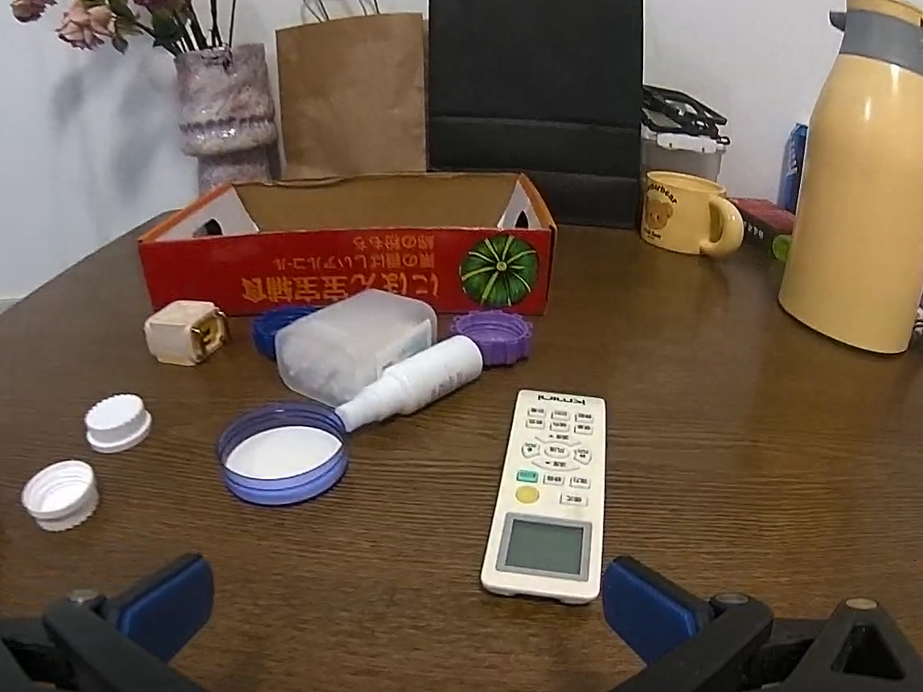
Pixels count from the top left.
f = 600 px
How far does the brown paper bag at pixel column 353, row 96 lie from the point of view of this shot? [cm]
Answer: Roughly 69 cm from the viewpoint.
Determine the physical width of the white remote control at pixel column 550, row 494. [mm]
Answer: Looks like 47 mm.
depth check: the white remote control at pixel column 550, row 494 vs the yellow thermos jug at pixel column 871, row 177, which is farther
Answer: The yellow thermos jug is the farther one.
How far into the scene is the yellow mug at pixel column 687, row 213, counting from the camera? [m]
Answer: Around 0.58 m.
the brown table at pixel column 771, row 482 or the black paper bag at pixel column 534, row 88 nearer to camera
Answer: The brown table is nearer the lens.
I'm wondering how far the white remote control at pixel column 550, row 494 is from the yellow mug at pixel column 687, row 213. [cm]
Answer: Close to 48 cm.
